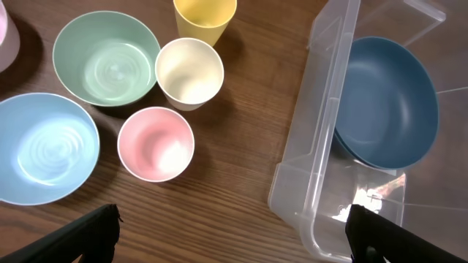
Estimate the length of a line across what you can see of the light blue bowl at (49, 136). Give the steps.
True size ≈ 11.8 cm
Edge pixels: (49, 93), (49, 201)
Size in pixels = 201 - 93 = 108 px
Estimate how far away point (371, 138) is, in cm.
39.2
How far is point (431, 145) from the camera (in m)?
0.34
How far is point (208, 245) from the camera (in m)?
0.32
